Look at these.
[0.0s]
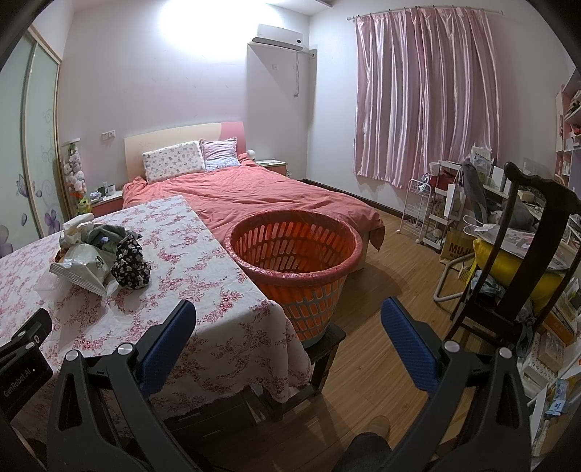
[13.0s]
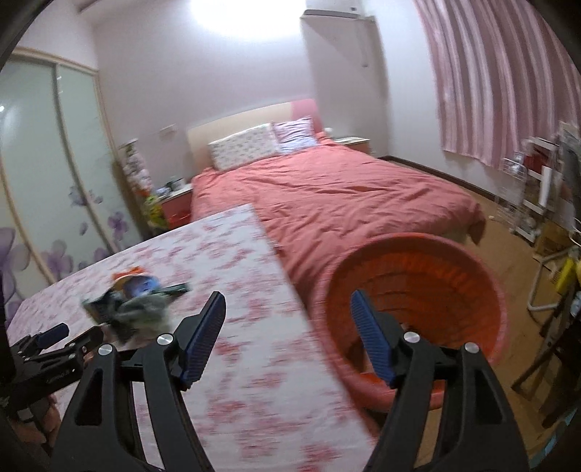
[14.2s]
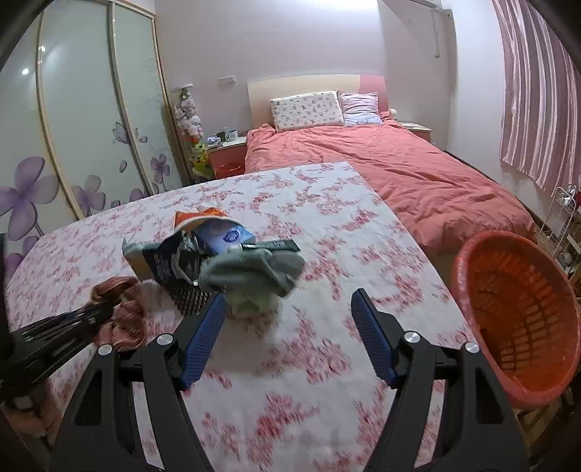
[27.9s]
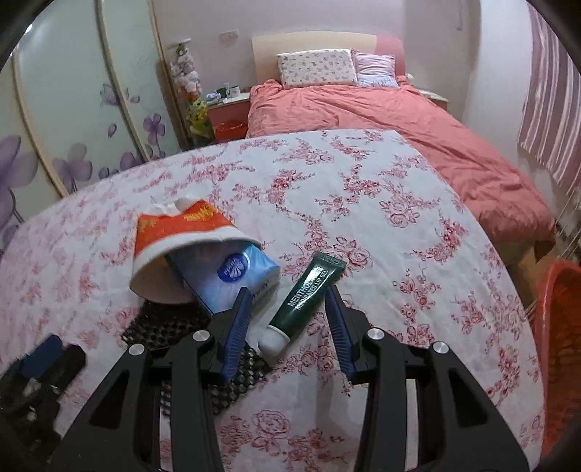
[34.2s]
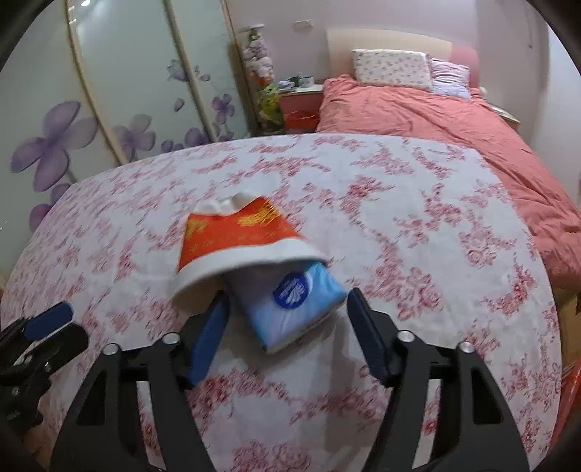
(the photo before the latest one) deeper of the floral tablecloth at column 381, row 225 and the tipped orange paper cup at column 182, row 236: floral tablecloth
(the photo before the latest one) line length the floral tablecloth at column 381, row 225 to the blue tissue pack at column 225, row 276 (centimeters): 13
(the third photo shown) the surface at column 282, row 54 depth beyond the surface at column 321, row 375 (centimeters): 155
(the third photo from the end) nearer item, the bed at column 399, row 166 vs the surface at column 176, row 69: bed at column 399, row 166
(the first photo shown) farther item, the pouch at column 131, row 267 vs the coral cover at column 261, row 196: coral cover
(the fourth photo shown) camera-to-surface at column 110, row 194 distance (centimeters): 27
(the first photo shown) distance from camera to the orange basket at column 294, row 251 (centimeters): 59
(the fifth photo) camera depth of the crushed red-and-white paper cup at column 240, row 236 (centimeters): 12
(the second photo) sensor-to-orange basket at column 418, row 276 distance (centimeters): 35
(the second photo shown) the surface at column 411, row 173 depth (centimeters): 120
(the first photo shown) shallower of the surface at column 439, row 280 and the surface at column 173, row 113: surface at column 439, row 280
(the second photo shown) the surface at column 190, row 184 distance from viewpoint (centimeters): 210
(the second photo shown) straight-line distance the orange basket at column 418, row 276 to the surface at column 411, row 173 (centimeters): 111
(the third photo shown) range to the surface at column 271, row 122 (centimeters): 201
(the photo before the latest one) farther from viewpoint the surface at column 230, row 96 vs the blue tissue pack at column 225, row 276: surface at column 230, row 96
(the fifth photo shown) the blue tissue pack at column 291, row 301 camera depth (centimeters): 10
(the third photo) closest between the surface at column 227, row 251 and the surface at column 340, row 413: surface at column 340, row 413
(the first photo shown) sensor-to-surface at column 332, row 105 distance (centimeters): 269
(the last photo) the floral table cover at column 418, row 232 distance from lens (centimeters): 15
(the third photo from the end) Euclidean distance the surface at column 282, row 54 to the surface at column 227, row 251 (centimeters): 235
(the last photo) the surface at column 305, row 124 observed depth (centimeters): 163
